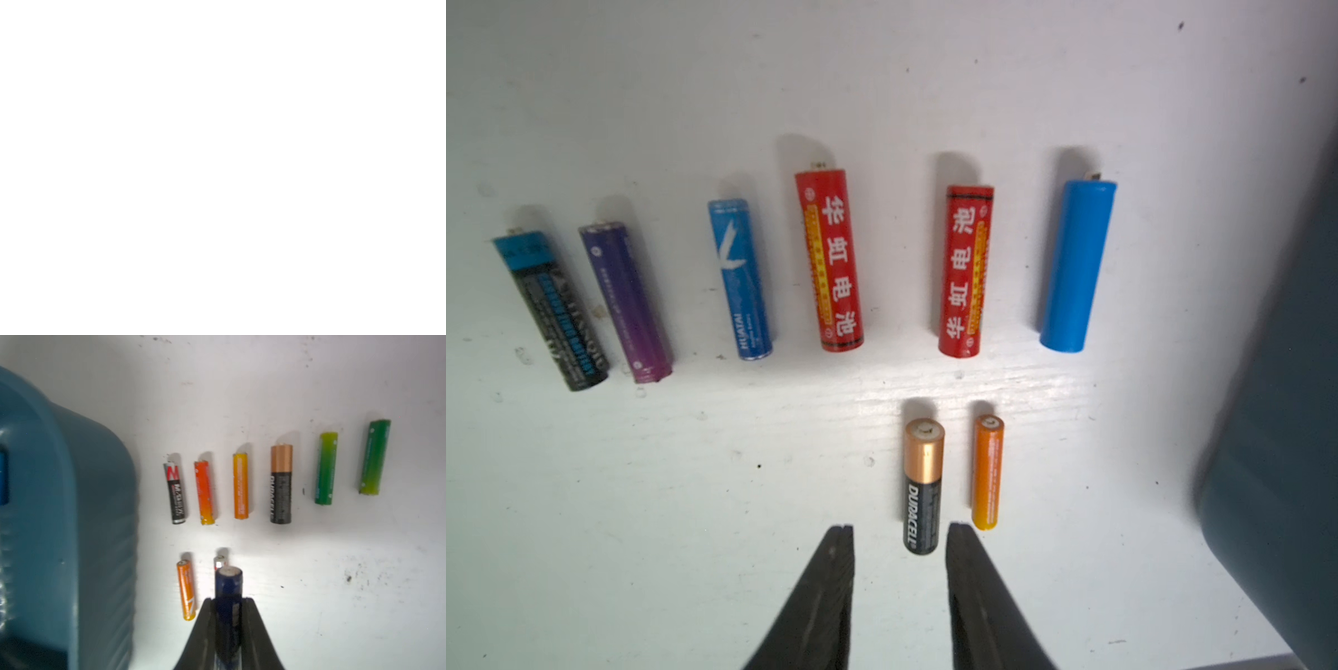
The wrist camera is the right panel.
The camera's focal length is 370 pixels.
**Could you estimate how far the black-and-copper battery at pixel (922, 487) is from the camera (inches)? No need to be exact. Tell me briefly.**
Relative to the camera, the black-and-copper battery at pixel (922, 487) sits at a depth of 5in.

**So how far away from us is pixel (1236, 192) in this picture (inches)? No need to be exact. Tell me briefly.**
The distance between the lens and pixel (1236, 192) is 5in.

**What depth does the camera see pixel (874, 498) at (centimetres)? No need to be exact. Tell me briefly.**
The depth of pixel (874, 498) is 15cm.

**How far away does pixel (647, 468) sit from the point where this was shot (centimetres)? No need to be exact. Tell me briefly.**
The z-distance from the camera to pixel (647, 468) is 13cm.

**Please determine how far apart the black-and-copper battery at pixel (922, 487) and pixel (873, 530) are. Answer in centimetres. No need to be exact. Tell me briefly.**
Between the black-and-copper battery at pixel (922, 487) and pixel (873, 530), the distance is 4cm.

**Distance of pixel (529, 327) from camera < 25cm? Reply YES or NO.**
YES

